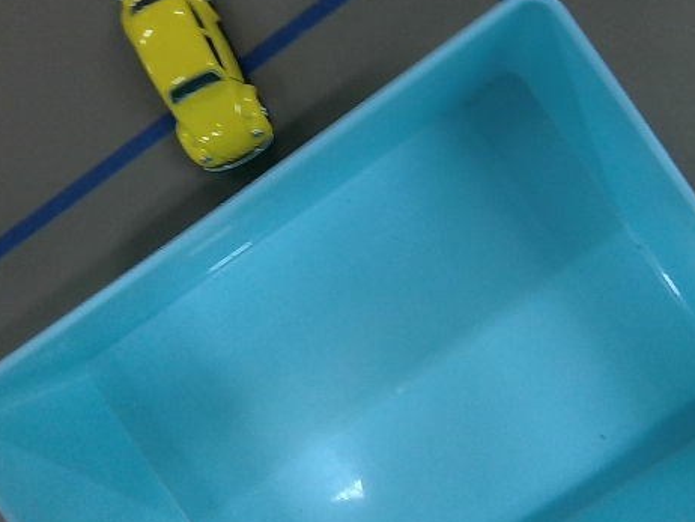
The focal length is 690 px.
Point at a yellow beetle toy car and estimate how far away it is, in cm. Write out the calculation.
Position in the image: (169, 18)
Endpoints: (155, 85), (231, 48)
Span in pixels = √((231 - 155)² + (85 - 48)²) = 85 px
Real span ≈ 4.5 cm
Distance from the camera = focal length · real span / span in pixels = 690 · 4.5 / 85 = 36.5 cm
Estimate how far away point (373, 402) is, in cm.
39.1
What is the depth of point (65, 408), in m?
0.371
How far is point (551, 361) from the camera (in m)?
0.382
